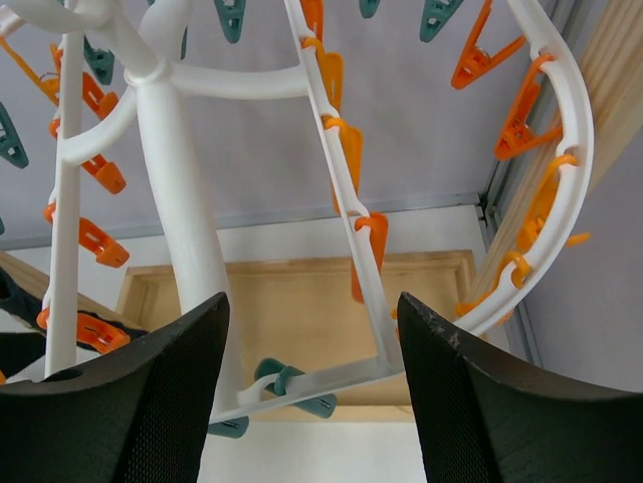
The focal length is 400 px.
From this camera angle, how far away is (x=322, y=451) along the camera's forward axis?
539 mm

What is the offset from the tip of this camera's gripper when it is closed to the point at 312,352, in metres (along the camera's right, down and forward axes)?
(-0.009, 0.145, 0.454)

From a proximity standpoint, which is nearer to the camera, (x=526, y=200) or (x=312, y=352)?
(x=526, y=200)

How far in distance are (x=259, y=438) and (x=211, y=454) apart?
0.239ft

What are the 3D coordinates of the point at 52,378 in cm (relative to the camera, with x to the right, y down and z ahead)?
(-5.2, 2.6, 7.5)

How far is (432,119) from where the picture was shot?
0.565 meters

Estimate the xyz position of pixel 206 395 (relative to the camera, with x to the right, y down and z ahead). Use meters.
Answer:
(-0.034, 0.045, 0.117)

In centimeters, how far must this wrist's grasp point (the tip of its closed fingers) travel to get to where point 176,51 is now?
14.5

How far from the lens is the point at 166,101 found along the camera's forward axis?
0.192m

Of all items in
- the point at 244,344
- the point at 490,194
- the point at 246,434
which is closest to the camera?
the point at 246,434

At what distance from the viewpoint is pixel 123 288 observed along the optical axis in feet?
2.138

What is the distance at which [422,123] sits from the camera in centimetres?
57.2

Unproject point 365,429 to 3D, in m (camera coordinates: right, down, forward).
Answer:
(0.061, 0.256, 0.544)

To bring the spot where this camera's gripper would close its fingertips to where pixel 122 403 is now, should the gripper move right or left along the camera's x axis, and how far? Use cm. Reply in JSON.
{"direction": "left", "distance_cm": 3.0}

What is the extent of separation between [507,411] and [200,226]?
0.158m

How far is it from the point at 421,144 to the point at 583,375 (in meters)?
0.377

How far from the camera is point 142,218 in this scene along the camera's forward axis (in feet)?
2.512

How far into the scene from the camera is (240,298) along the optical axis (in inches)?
26.15

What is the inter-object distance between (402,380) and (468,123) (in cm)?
38.6

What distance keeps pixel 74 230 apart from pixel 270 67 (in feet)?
1.193

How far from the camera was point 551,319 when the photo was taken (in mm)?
534

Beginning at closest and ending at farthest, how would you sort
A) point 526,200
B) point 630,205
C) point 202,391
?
point 202,391 → point 526,200 → point 630,205

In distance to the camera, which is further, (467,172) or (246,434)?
(467,172)

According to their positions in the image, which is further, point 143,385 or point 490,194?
point 490,194

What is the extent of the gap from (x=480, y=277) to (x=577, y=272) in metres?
0.132

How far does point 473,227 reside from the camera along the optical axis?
2.199 ft

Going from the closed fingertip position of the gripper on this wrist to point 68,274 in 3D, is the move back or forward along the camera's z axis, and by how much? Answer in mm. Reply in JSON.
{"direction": "forward", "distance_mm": 50}
